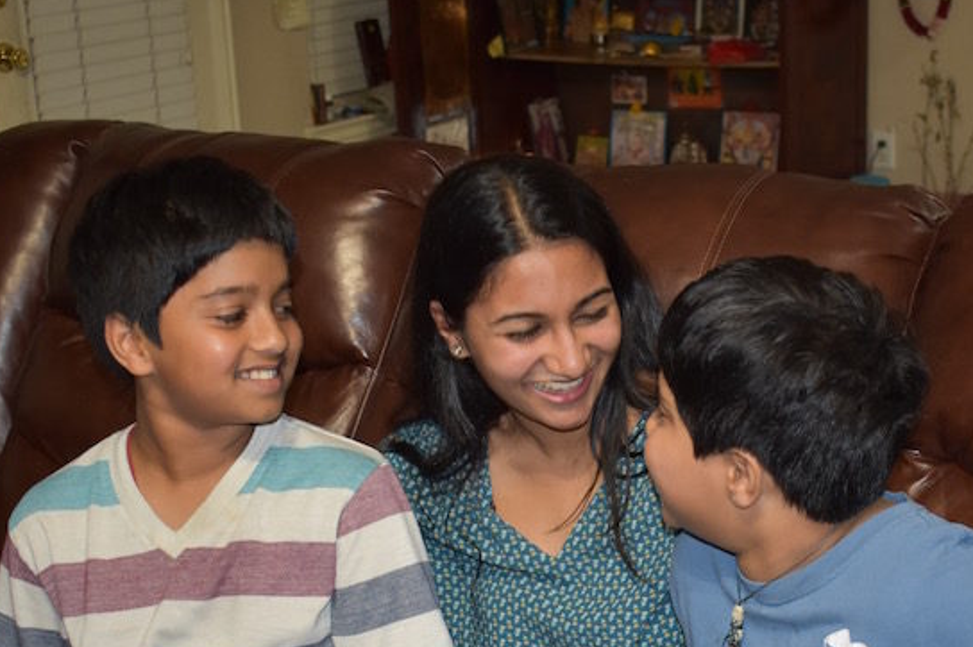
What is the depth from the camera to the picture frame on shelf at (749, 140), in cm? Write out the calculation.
Edges: (720, 140), (779, 140)
Real span across the view ~ 16.5 cm
Apparent span = 779 - 720 = 59 px
Focal length ~ 1680 px
Distance = focal length * real span / apparent span = 1680 * 16.5 / 59 = 469.8 cm
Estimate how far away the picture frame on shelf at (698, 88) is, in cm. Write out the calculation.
Edges: (667, 89), (721, 89)
Real span across the view ~ 15.4 cm
Apparent span = 721 - 667 = 54 px
Distance = focal length * real span / apparent span = 1680 * 15.4 / 54 = 479.1 cm
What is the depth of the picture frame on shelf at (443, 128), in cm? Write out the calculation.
Edges: (416, 128), (471, 128)
Real span across the view ~ 16.6 cm
Apparent span = 471 - 416 = 55 px
Distance = focal length * real span / apparent span = 1680 * 16.6 / 55 = 507.1 cm
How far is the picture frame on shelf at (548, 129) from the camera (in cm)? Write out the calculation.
Edges: (546, 97), (558, 161)
Real span across the view ~ 19.8 cm
Apparent span = sqrt((558 - 546)**2 + (161 - 97)**2) = 65 px
Distance = focal length * real span / apparent span = 1680 * 19.8 / 65 = 511.8 cm
